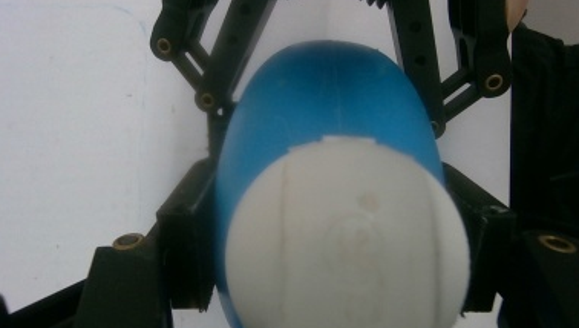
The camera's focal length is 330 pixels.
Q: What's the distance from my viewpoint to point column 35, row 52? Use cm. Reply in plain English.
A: The z-distance from the camera to point column 35, row 52 is 27.8 centimeters.
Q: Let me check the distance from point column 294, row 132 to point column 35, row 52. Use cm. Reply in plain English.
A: distance from point column 294, row 132 to point column 35, row 52 is roughly 31.2 centimeters
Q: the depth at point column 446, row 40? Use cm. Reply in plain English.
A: The camera sees point column 446, row 40 at a depth of 27.5 centimeters.
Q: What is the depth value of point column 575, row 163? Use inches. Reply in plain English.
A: Along the camera's viewing axis, point column 575, row 163 is 14.3 inches out.
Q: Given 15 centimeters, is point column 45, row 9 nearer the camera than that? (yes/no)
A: no
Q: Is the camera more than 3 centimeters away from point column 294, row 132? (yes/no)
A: yes
